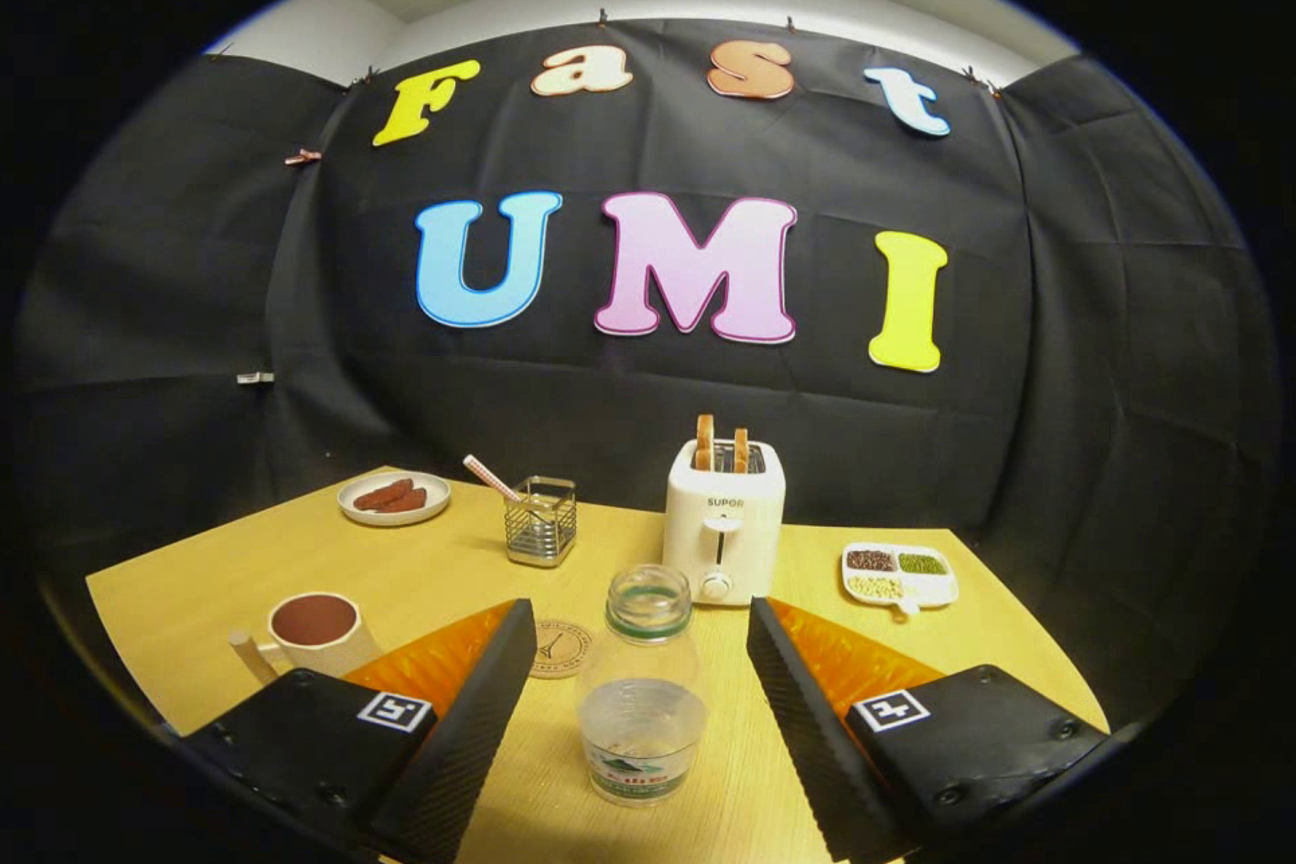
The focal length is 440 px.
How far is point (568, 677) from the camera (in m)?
0.308
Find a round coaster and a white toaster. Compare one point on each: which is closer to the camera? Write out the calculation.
Round coaster: at (562, 640), depth ≈ 35.9 cm
White toaster: at (723, 505), depth ≈ 40.2 cm
Depths: 35.9 < 40.2
Answer: round coaster
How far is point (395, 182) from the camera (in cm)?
74.6
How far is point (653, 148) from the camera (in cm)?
67.8
